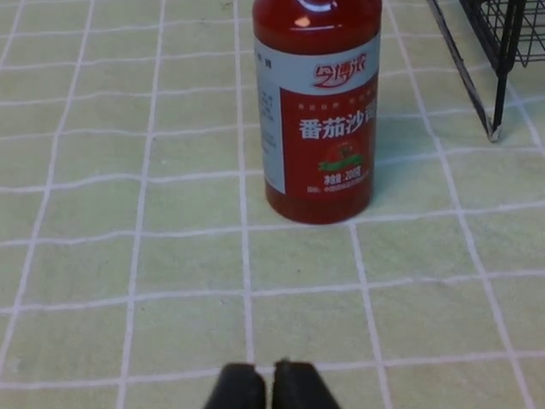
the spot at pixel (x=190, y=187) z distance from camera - 37.6 cm
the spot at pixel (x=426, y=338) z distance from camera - 29.9 cm
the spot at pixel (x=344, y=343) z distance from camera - 29.9 cm
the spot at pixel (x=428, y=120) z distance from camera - 40.8 cm
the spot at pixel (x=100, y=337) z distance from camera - 30.6 cm
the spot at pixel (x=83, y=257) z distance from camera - 34.1 cm
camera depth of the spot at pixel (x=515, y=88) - 42.5 cm
